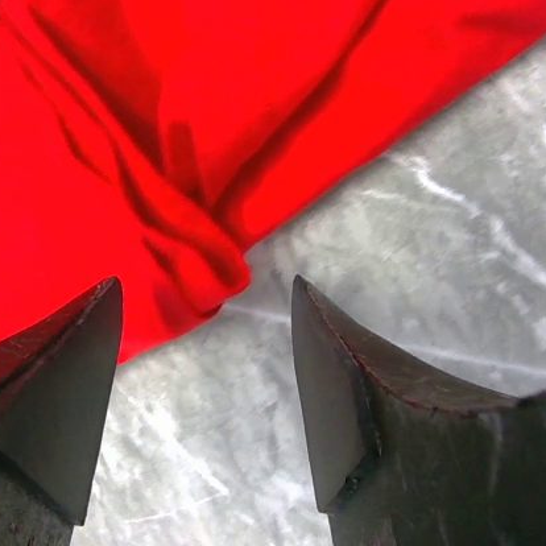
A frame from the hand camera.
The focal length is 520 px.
gap fingertips the red cloth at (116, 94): 2.6 in
